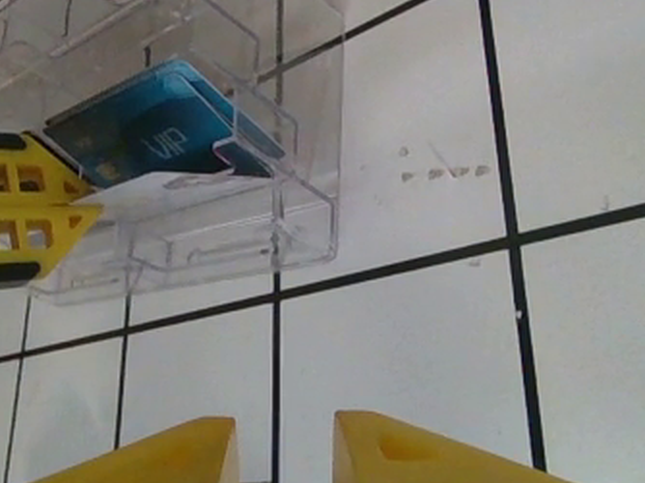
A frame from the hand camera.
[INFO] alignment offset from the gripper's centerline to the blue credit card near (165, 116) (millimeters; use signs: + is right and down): (-39, 31)
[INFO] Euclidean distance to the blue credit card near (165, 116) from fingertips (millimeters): 191
